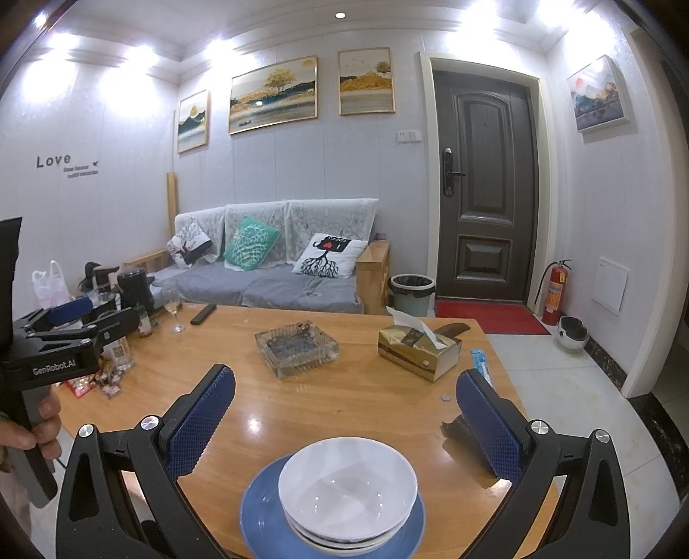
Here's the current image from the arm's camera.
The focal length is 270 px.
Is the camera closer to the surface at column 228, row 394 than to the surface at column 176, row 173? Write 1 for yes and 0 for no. 1
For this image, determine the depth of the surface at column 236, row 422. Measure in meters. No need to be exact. ~0.4 metres
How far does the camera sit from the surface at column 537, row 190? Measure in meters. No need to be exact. ~1.6 metres
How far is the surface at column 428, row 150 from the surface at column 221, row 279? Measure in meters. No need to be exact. ~1.7 metres
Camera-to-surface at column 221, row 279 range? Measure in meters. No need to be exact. ~1.6 metres
